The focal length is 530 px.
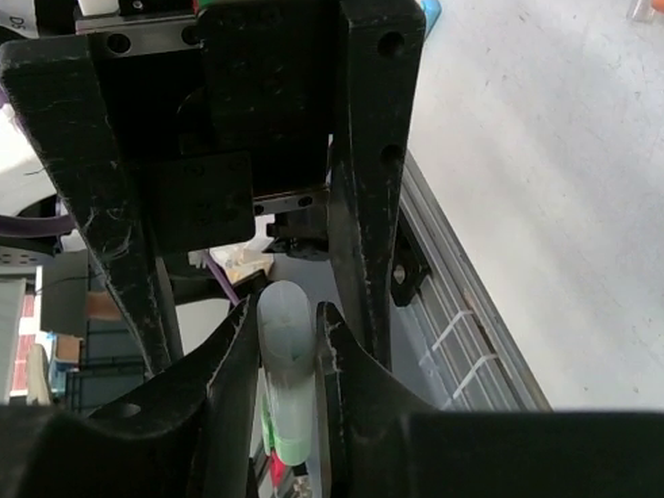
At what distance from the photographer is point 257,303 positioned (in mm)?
137

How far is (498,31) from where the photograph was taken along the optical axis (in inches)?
17.12

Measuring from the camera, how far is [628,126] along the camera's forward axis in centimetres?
32.7

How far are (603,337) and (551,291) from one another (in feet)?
0.169

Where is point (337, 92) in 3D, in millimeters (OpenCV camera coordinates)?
(2, -46, 158)

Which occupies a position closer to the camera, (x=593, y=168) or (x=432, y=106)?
(x=593, y=168)

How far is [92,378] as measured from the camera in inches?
97.68

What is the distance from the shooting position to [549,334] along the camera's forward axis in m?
0.386

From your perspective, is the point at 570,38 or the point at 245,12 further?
the point at 570,38

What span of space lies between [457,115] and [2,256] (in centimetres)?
40.9

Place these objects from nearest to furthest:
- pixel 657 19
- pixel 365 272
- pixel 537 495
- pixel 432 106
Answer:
pixel 537 495 < pixel 365 272 < pixel 657 19 < pixel 432 106

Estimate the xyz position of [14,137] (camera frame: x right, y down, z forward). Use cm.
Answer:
(-19.9, -7.0, 32.2)

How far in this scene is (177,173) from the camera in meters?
0.176

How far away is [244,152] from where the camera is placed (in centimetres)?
17.6

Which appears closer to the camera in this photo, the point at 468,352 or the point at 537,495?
the point at 537,495

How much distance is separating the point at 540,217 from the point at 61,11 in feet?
1.084

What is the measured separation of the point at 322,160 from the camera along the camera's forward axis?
0.638 feet

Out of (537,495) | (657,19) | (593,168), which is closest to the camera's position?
(537,495)

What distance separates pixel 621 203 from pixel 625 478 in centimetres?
34.1

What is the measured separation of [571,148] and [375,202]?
0.849ft

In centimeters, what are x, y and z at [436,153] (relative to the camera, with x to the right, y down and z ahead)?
(10.2, -9.3, 52.3)

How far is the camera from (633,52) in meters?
0.323

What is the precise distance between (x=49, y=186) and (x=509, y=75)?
0.352 m
